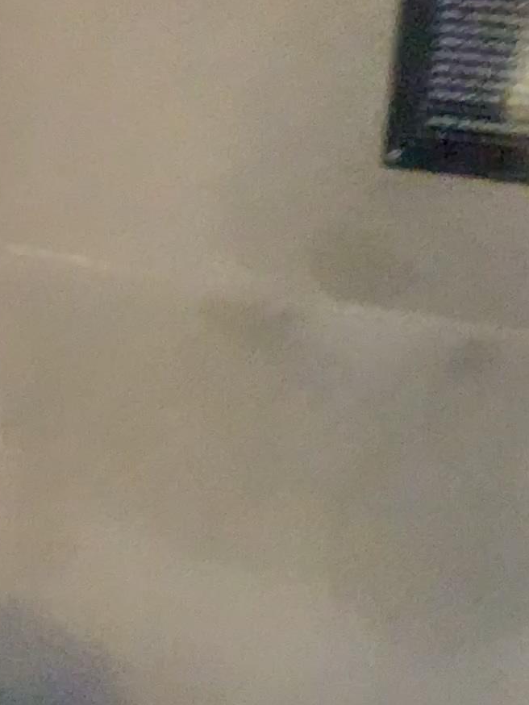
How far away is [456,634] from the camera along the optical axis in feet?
3.65

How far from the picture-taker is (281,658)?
1188 mm

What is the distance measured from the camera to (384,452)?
1.11 m

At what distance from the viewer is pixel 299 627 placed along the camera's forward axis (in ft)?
3.86

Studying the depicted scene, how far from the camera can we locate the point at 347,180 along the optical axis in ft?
3.54

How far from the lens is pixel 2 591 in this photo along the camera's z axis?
51.2 inches

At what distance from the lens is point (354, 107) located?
106cm

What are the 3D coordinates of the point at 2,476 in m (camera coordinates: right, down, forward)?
(-0.26, 0.12, 1.28)

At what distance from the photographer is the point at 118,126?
3.80ft

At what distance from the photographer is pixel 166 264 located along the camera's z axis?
1161 mm

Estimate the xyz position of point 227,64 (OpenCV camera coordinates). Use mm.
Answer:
(-31, -242, 1098)

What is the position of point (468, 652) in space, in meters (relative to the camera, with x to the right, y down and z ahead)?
(0.18, 0.26, 1.11)
